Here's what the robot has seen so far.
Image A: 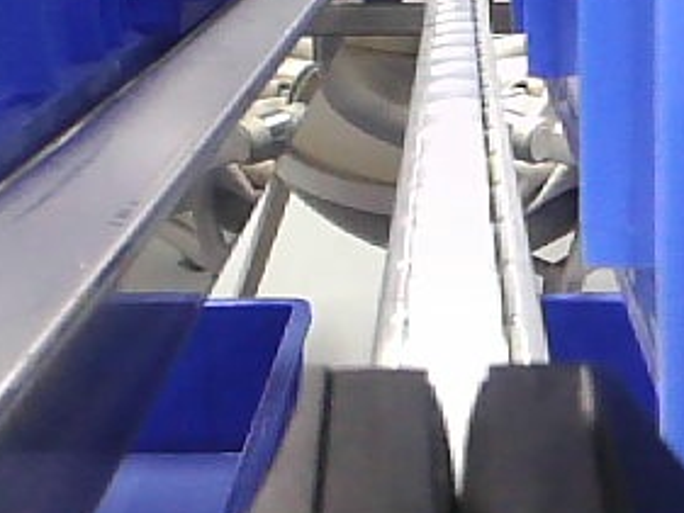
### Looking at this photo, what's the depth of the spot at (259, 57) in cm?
That's 53.0 cm.

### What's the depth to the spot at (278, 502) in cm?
It's about 9.1 cm away.

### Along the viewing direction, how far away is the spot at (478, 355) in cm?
Somewhere near 30.8 cm.

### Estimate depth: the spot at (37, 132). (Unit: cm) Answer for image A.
I'd say 41.8 cm.

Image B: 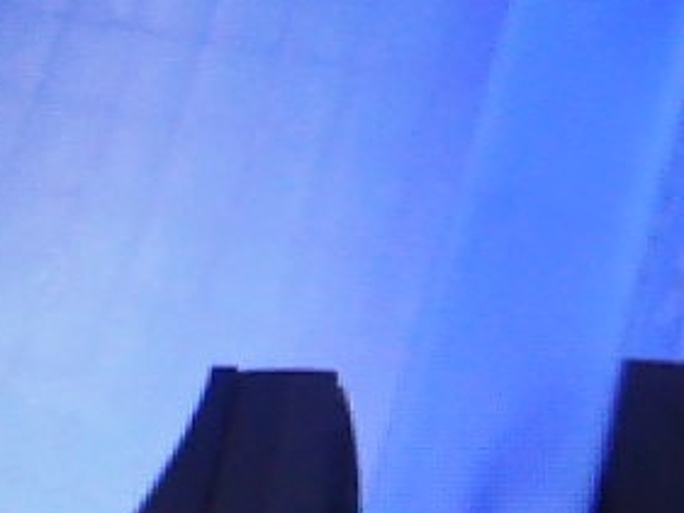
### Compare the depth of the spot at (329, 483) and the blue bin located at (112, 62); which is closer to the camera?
The closer one is the spot at (329, 483).

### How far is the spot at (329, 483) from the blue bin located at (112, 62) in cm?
Roughly 21.9 cm.

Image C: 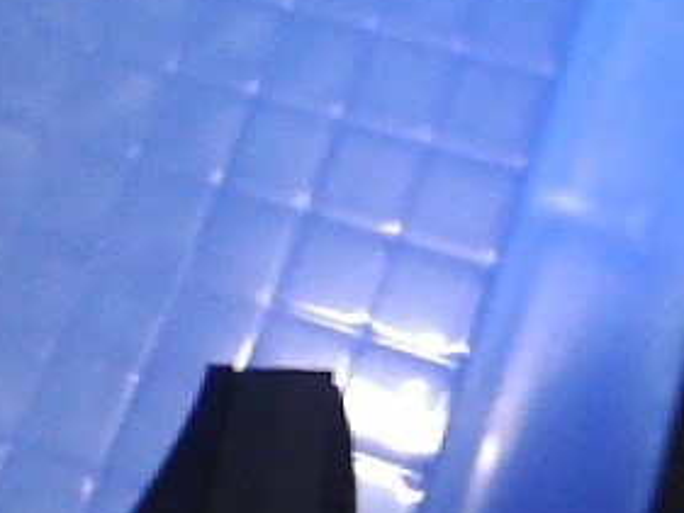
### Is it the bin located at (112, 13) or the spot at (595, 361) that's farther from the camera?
The bin located at (112, 13) is the more distant one.

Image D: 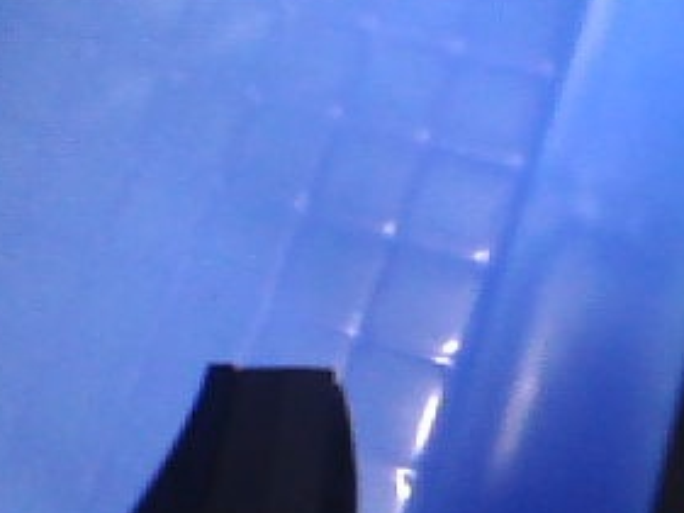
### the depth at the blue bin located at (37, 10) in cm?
Looks like 26.9 cm.

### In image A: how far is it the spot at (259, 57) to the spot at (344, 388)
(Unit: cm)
The distance is about 44.2 cm.

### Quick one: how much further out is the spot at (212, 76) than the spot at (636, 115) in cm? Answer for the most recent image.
The spot at (212, 76) sits 16.6 cm further back.

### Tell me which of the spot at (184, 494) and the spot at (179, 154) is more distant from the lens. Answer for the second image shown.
Looks like the spot at (179, 154).

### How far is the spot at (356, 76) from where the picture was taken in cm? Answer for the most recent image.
Depth: 25.6 cm.

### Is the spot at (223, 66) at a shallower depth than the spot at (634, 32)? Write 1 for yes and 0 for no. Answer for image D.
0

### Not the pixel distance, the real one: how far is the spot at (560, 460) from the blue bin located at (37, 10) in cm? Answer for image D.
21.1 cm or so.

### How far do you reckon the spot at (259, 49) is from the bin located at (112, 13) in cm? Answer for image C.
About 3.5 cm.

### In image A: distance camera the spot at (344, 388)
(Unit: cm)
Depth: 10.1 cm.

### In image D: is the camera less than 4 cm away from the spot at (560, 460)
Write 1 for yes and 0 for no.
0

